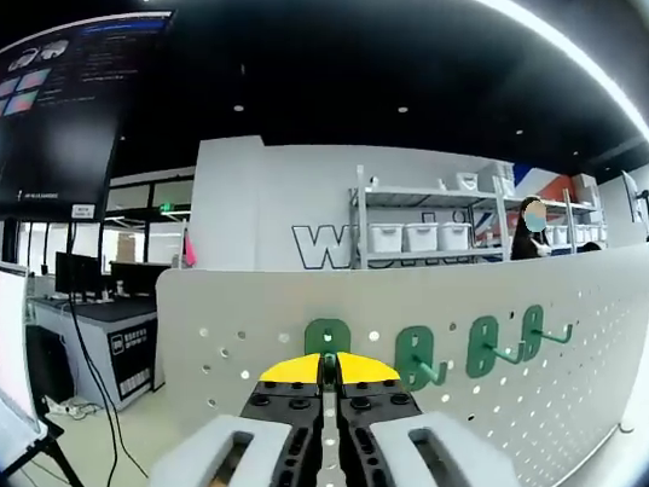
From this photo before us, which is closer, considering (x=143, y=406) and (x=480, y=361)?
(x=480, y=361)

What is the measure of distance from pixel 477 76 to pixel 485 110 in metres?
0.530

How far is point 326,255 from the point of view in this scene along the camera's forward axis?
2635mm

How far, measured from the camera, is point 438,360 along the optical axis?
5.41 inches

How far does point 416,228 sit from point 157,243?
3260 millimetres

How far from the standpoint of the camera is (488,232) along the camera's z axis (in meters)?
2.394

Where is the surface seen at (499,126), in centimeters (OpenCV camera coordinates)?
(213.3, -140.1, 232.7)

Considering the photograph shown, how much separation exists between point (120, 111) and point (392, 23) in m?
2.885

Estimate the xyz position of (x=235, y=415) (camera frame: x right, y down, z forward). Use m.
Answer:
(-0.059, 0.113, 0.134)

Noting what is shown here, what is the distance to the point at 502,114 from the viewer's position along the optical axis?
83.82 inches

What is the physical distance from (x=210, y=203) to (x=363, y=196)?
1.597 m

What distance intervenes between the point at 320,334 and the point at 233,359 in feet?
0.189

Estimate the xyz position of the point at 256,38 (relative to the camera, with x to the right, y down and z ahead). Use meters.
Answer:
(-0.544, -1.631, 1.502)

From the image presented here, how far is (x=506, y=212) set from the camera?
2472mm

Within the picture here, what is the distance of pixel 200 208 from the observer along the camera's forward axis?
8.207ft

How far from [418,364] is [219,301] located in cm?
12.6

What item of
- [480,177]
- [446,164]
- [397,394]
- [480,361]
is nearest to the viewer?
[397,394]

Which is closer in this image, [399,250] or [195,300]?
[195,300]

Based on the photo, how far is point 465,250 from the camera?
7.139ft

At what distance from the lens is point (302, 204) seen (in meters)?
2.692

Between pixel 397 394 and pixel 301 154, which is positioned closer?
pixel 397 394

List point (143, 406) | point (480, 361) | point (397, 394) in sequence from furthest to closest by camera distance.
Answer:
point (143, 406) > point (480, 361) > point (397, 394)

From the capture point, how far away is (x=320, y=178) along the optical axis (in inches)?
108.28
